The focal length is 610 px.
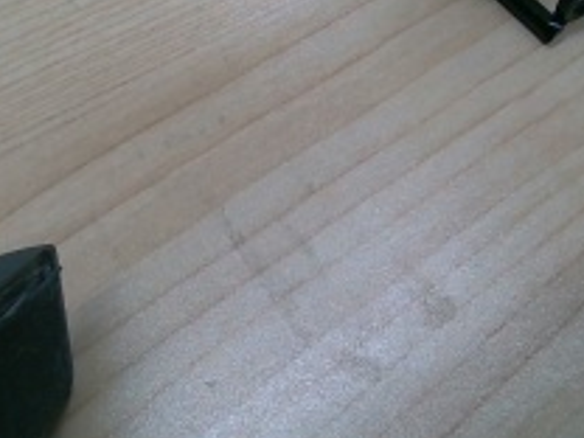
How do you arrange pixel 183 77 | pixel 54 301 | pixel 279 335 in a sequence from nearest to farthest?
1. pixel 54 301
2. pixel 279 335
3. pixel 183 77

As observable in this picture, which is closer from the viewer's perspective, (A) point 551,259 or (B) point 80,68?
(A) point 551,259

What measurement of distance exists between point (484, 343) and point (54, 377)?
67mm

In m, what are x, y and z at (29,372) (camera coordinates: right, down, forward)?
(-0.033, 0.019, 0.076)

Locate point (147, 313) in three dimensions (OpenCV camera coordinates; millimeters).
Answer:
(-25, 16, 105)

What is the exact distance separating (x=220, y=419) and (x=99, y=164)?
5.5cm

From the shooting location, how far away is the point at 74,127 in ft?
0.403

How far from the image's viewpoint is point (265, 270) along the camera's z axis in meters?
0.108

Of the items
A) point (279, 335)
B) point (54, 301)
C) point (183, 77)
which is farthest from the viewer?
point (183, 77)

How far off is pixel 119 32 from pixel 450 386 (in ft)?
0.327

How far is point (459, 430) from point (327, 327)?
27 mm

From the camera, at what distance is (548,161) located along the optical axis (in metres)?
0.116

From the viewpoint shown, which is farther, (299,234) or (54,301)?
(299,234)

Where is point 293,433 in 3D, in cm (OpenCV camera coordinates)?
(0.0, 3.4, 9.5)

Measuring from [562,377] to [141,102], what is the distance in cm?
9.4

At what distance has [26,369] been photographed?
7.5cm

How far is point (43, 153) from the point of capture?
4.74 inches

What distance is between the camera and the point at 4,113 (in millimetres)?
125

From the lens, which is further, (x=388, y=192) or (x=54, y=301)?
(x=388, y=192)

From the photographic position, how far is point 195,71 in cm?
12.9

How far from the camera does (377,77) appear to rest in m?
0.127

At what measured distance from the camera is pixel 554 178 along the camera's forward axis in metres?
0.114

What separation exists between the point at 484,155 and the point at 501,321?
33 millimetres
